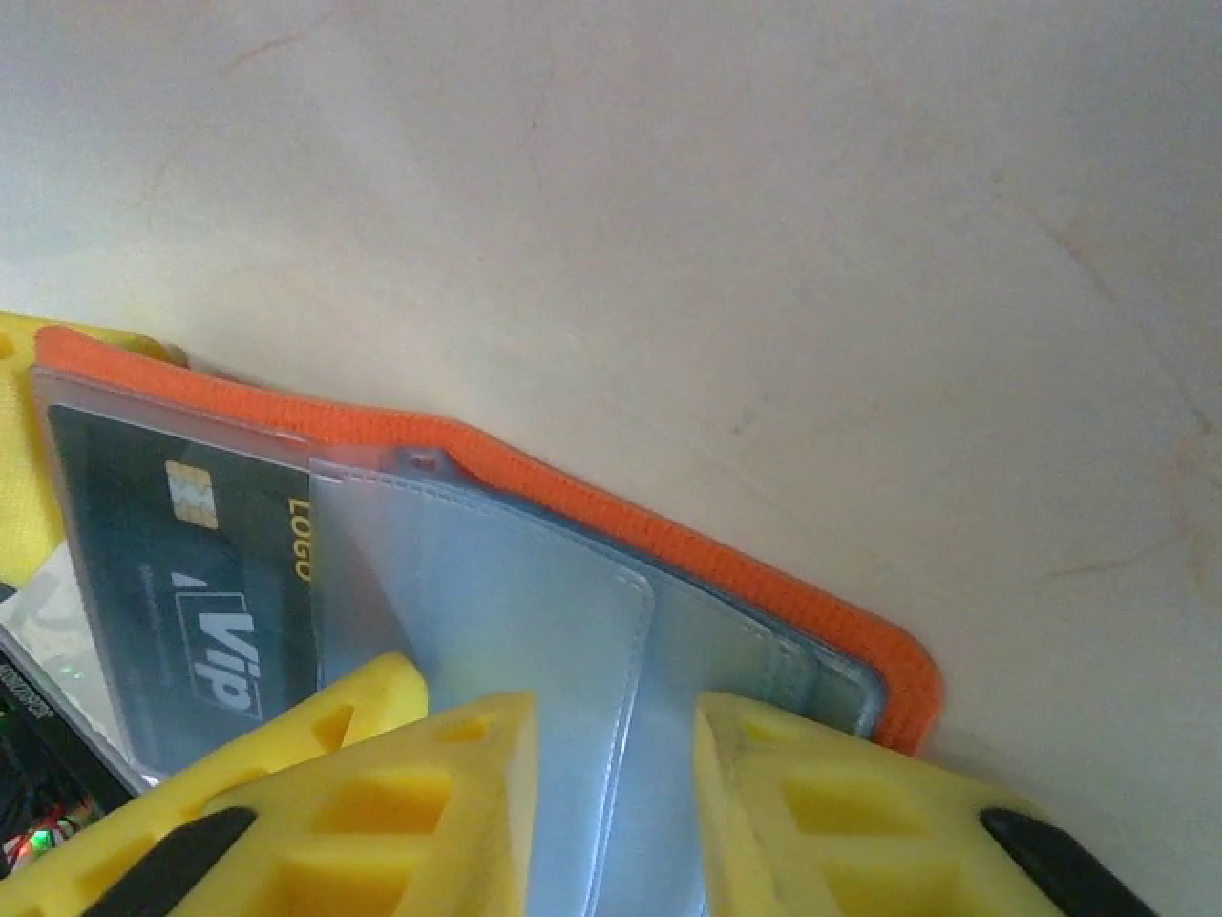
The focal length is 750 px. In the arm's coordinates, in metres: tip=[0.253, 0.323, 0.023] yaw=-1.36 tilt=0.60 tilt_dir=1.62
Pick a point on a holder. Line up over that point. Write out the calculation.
Holder: at (631, 526)
Spot straight below the gripper: (643, 701)
Offset right in the image ≈ -0.004 m
Offset up in the image ≈ 0.023 m
Image right, in the arm's axes = (cos(yaw), sin(yaw)) = (cos(-1.36), sin(-1.36)) = (0.209, -0.978)
Image up, in the arm's axes = (-sin(yaw), cos(yaw)) = (0.978, 0.209)
Move = offset right · image right + offset up · image up = -0.004 · (0.209, -0.978) + 0.023 · (0.978, 0.209) = (0.022, 0.009) m
New position = tip + move = (0.253, 0.323) + (0.022, 0.009) = (0.275, 0.332) m
Length of the move = √(0.022² + 0.009²) = 0.024 m
Lined up already (within 0.02 m)? 0.024 ≥ 0.02, so no
